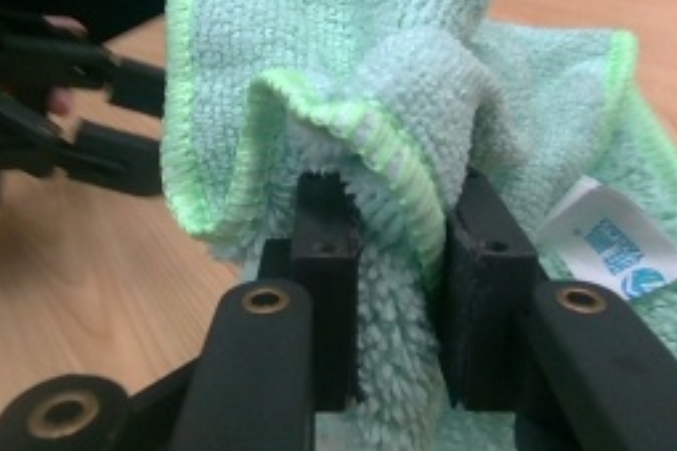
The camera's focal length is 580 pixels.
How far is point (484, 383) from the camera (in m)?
0.076
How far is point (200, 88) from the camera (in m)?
0.098
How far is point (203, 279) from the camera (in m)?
0.244
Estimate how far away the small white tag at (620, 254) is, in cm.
11.2
